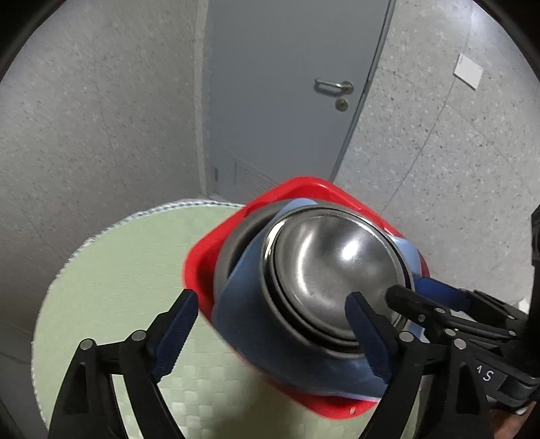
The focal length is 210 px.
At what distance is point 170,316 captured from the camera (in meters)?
0.079

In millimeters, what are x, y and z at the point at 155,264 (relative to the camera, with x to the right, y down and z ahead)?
(-143, 48, 231)

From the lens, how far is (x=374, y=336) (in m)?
0.069

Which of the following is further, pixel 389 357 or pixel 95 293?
pixel 95 293

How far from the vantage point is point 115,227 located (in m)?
0.247

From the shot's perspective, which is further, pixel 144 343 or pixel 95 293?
pixel 95 293

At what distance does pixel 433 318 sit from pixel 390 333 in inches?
1.26

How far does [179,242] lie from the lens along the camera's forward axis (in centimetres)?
25.3

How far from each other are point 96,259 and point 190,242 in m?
0.147

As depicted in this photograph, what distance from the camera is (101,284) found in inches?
7.79

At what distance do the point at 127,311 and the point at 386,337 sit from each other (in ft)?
0.834

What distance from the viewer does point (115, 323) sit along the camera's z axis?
17.7 centimetres

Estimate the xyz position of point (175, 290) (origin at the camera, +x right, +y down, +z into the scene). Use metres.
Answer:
(-0.110, 0.075, 0.219)

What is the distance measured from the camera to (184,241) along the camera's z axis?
256 mm

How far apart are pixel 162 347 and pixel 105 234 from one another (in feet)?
0.884

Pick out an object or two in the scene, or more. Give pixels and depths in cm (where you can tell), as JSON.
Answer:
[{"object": "grey door", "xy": [287, 84]}, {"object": "round green checked mat", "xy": [112, 284], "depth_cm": 20.2}, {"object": "blue dish", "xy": [247, 304]}, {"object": "red square dish", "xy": [202, 267]}]

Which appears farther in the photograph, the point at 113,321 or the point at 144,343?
the point at 113,321

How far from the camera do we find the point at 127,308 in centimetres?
19.2
